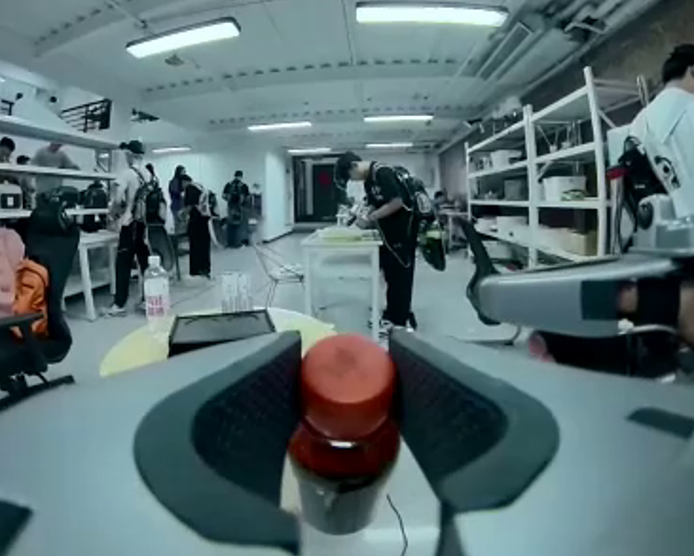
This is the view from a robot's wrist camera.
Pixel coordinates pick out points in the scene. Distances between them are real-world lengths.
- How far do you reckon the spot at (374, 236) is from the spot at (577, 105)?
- 210 cm.
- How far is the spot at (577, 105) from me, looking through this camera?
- 173 cm.
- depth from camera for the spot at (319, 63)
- 298 cm.
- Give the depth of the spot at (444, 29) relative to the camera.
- 218 cm.
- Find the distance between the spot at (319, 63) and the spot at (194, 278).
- 346 cm.
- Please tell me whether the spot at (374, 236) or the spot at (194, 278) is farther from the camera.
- The spot at (194, 278).
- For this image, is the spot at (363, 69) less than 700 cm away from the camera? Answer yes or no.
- Yes.
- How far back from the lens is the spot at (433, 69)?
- 299 cm.
